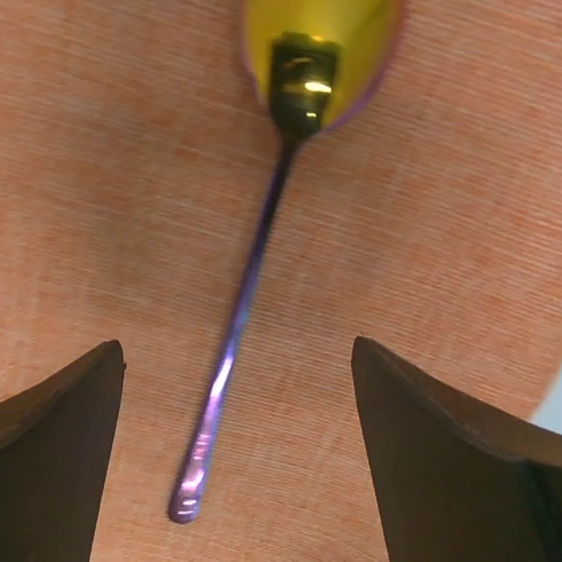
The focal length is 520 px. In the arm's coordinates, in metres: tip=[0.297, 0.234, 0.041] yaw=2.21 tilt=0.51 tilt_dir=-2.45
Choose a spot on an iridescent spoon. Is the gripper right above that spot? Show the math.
Iridescent spoon: at (321, 24)
Spot straight below the gripper: (238, 324)
Offset right in the picture ≈ 0.021 m
Offset up in the picture ≈ 0.085 m
Picture right, in the arm's axes = (cos(yaw), sin(yaw)) = (cos(2.21), sin(2.21)) = (-0.597, 0.803)
Picture up, in the arm's axes = (-sin(yaw), cos(yaw)) = (-0.803, -0.597)
Move = offset right × picture right + offset up × picture up = 0.021 × (-0.597, 0.803) + 0.085 × (-0.803, -0.597) = (-0.081, -0.034) m
Target = tip + move = (0.297, 0.234) + (-0.081, -0.034) = (0.216, 0.200) m
Length of the move = √((-0.081)² + (-0.034)²) = 0.088 m
Lined up (within 0.02 m)? 0.088 ≥ 0.02, so no
